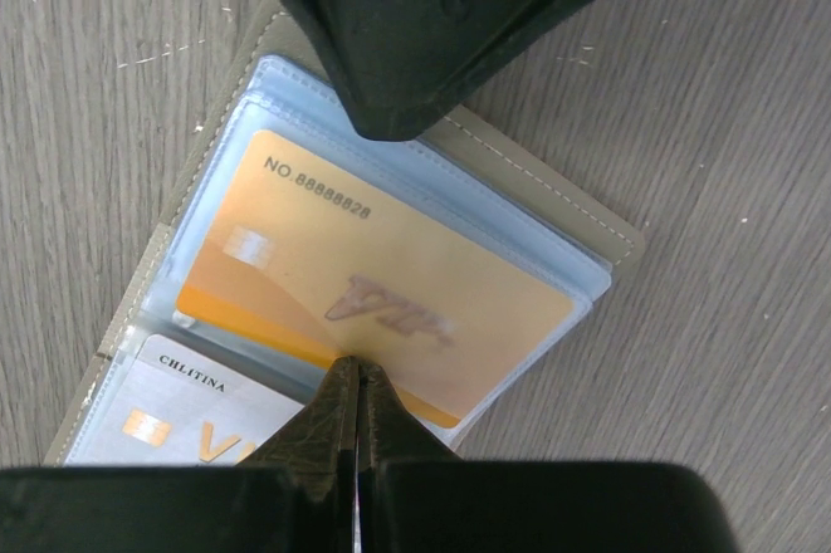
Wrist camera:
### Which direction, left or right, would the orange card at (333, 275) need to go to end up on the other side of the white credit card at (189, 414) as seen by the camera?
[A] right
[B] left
B

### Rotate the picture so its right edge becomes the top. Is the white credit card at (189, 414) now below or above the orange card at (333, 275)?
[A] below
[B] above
A

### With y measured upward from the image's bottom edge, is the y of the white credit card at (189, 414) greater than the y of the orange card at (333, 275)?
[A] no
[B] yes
A

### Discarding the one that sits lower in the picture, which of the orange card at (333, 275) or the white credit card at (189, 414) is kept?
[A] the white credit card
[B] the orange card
B

